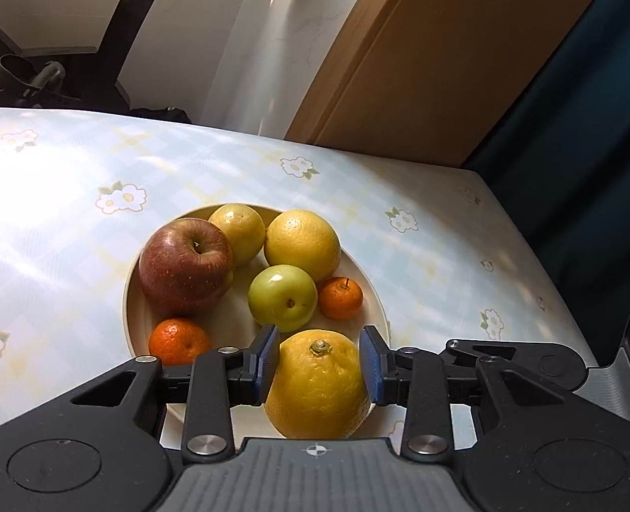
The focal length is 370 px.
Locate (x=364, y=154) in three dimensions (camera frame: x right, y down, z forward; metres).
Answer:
(0.073, -0.148, 0.533)

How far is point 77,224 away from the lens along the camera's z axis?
0.25m

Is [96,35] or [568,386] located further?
[96,35]

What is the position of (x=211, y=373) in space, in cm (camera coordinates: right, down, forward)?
(-2.7, 3.1, 9.2)

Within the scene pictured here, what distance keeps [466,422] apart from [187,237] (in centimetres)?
27.9

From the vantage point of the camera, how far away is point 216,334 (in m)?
0.25

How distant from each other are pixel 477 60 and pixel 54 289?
0.54m

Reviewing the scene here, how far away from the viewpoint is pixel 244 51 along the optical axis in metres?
0.75

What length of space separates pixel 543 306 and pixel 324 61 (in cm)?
46.4

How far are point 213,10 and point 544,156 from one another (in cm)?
83.1

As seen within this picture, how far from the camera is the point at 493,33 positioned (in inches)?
15.61

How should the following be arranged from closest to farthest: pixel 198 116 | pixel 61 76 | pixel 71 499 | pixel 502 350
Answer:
pixel 71 499
pixel 502 350
pixel 61 76
pixel 198 116

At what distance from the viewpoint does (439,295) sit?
38.4cm

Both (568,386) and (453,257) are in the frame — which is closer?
(568,386)

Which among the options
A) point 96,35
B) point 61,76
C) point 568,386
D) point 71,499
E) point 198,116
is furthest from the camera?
point 198,116

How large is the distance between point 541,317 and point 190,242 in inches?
18.39

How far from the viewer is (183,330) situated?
0.21 metres

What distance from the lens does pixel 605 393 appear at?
14.1 centimetres

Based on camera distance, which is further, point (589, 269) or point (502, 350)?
point (589, 269)

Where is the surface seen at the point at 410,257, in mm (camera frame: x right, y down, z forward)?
(104, 1, 401)

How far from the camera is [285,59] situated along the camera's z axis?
0.57 metres

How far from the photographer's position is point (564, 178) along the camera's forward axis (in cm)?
54.3

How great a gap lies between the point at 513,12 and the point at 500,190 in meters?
0.35
